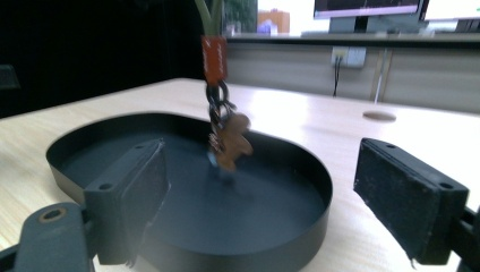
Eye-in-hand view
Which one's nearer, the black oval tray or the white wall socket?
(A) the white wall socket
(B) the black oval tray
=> B
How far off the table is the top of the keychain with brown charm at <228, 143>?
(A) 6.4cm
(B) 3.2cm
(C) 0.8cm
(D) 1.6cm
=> A
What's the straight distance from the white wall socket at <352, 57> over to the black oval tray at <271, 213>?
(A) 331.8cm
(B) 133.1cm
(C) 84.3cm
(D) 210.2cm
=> B
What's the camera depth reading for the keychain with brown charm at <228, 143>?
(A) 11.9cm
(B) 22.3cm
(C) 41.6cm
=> B
